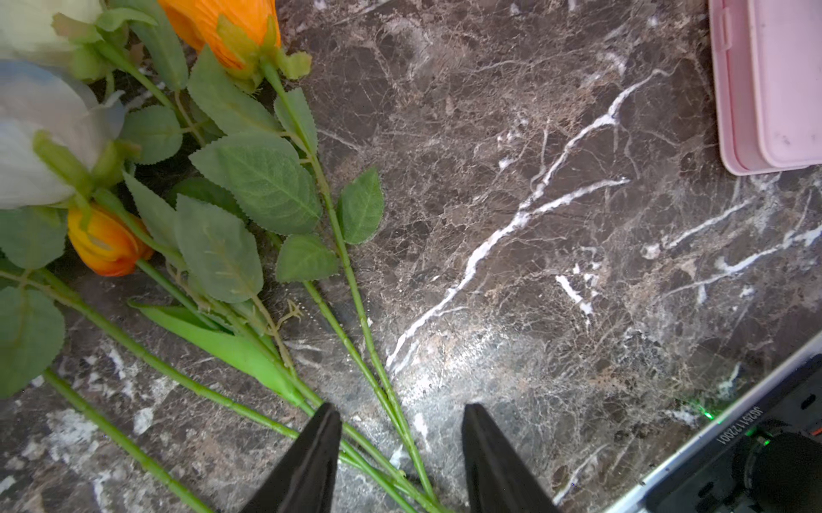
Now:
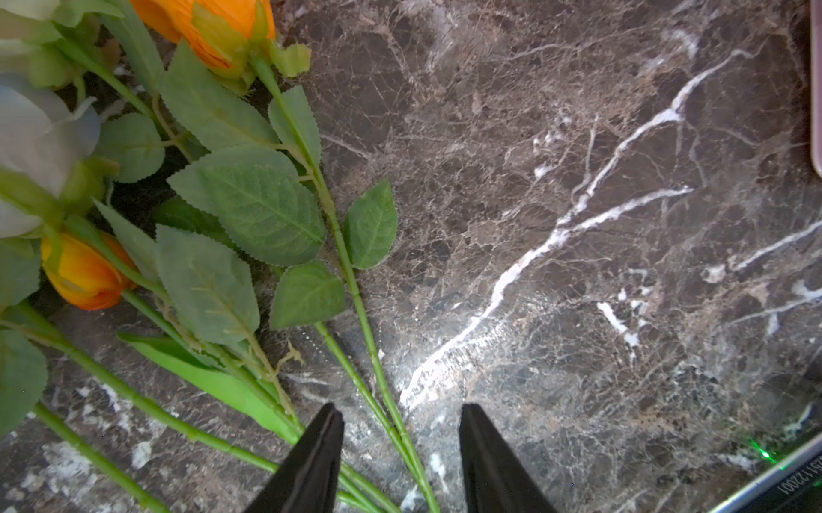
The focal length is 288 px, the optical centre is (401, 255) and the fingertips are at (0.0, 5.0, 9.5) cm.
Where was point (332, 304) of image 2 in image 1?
[327, 266]
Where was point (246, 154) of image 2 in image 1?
[256, 138]
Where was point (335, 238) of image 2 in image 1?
[329, 216]
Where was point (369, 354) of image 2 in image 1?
[359, 321]
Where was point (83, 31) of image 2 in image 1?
[116, 35]
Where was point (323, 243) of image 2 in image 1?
[318, 219]
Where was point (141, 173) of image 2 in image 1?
[160, 156]
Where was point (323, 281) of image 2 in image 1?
[320, 248]
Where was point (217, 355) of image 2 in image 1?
[224, 313]
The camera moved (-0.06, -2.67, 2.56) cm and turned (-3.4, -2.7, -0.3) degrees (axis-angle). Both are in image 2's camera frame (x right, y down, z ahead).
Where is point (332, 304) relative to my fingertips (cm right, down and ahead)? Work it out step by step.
Same point in image 1: (327, 266)
Lens distortion: small
With the camera's turn undone = (327, 266) rotated by (3.4, 2.7, 0.3) degrees = (341, 249)
Shift in y = 249 - 304 = -55 px
Pixels from centre = 249 - 255 = -6 px
Depth = (focal length * move down - pixels from centre * move ahead) / shift = (288 * (-2.67) - (-6) * 2.56) / (-55) = (-768.96 - (-15.36)) / (-55) = -753.6 / (-55) = 13.7 cm
Right of the camera = (x - centre x) * depth / focal length = (332 - 401) * 13.7 / 288 = -3.3 cm
Down from the camera = (y - centre y) * depth / focal length = (304 - 255) * 13.7 / 288 = 2.3 cm
From the fingertips = (right, down, depth) - fingertips = (-3.3, 2.3, 13.7) - (0.0, 5.0, 9.5) = (-3.3, -2.7, 4.2) cm
Is that point where the fingertips would close? no
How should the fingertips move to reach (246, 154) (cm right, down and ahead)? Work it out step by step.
Same point in image 1: (256, 138)
Lens distortion: small
With the camera's turn undone = (256, 138) rotated by (3.4, 2.7, 0.3) degrees = (270, 120)
Shift in y = 120 - 154 = -34 px
Pixels from centre = 120 - 255 = -135 px
Depth = (focal length * move down - pixels from centre * move ahead) / shift = (288 * (-2.67) - (-135) * 2.56) / (-34) = (-768.96 - (-345.6)) / (-34) = -423.36 / (-34) = 12.5 cm
Right of the camera: about -6.8 cm
Down from the camera: about -4.1 cm
From the fingertips = (right, down, depth) - fingertips = (-6.8, -4.1, 12.5) - (0.0, 5.0, 9.5) = (-6.8, -9.1, 3.0) cm
Is that point where the fingertips would close? no
